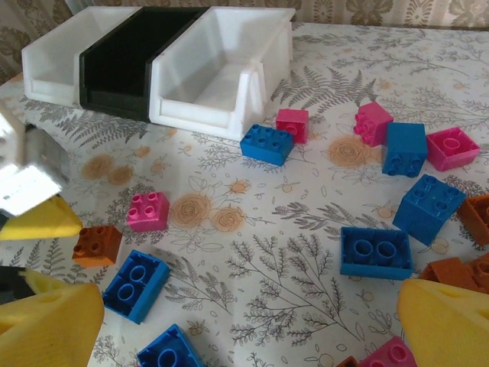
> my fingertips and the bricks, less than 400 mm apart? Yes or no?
Yes
